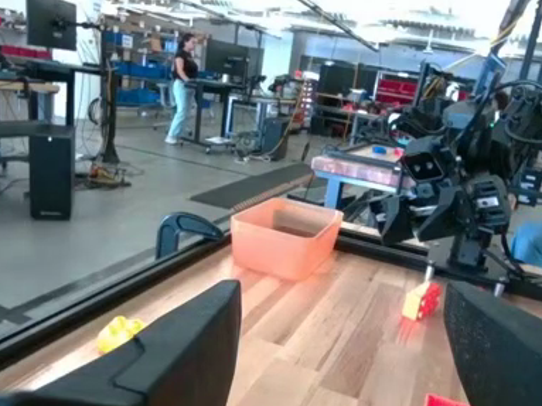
depth of the surface at (365, 82)
In feet, please. A rough figure will do. Answer: That's 16 feet.
In terms of distance to the camera, which is greater: the surface at (203, 201) or the surface at (232, 109)? Answer: That's the surface at (232, 109).
how far away is the surface at (326, 290) from the camera in this shot
In feet, please. A rough figure will do. Answer: That's 2 feet.
I need to know if the surface at (307, 82) is closer than 34 feet to the camera. Return a boolean. Answer: true
So is the surface at (272, 50) further from the camera than 30 feet, would you say? Return a boolean. Answer: false
Need depth of the surface at (123, 239) from the camera. In feet, please. A rough figure will do. Answer: It's 10 feet away.
